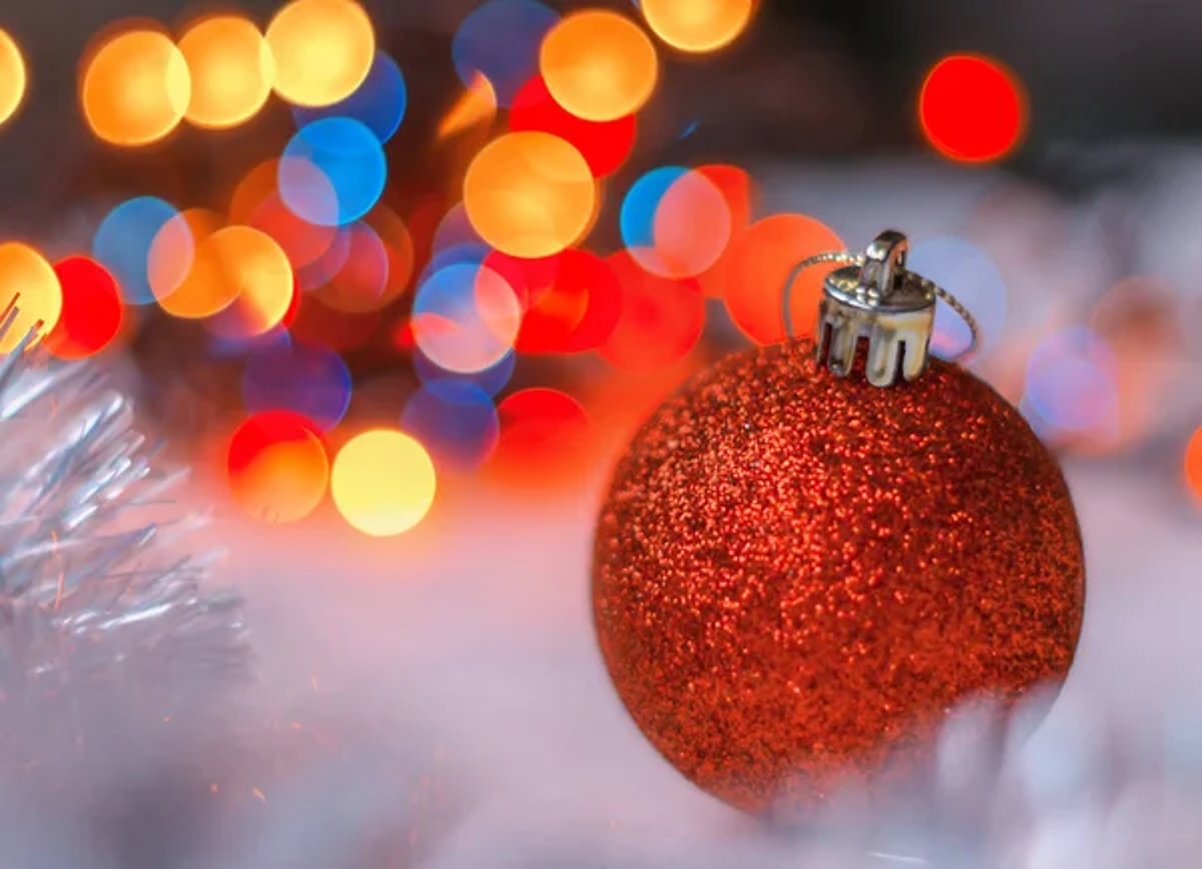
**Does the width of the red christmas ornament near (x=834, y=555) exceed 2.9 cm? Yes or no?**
yes

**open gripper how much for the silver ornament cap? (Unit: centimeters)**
1.4 cm

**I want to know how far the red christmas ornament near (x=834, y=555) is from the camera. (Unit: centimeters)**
20.9 cm

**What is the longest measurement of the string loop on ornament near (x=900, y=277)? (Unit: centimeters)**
2.4 cm

